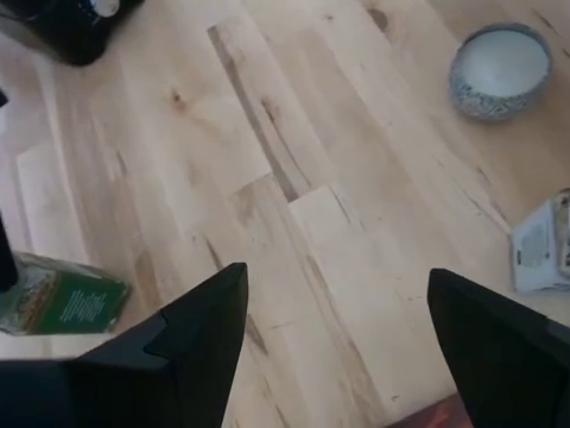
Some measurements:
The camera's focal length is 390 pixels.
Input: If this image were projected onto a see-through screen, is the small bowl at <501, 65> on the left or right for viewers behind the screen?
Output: left
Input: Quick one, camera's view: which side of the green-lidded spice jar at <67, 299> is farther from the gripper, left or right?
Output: left
